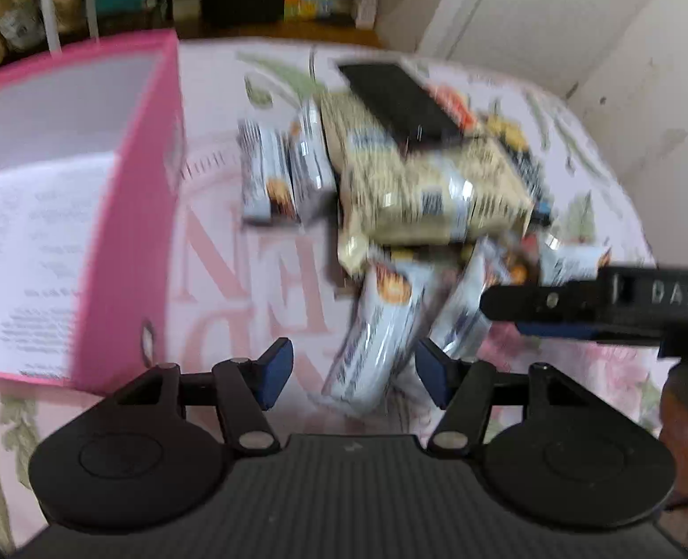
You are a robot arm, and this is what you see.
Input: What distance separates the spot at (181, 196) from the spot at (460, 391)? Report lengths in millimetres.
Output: 226 mm
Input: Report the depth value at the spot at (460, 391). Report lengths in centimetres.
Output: 8.2 cm
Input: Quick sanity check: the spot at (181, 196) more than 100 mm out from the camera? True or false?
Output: true
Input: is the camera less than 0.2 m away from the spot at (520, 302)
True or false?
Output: true
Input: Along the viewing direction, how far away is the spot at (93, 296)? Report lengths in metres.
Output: 0.083 m
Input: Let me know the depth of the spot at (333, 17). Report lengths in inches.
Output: 50.5 in
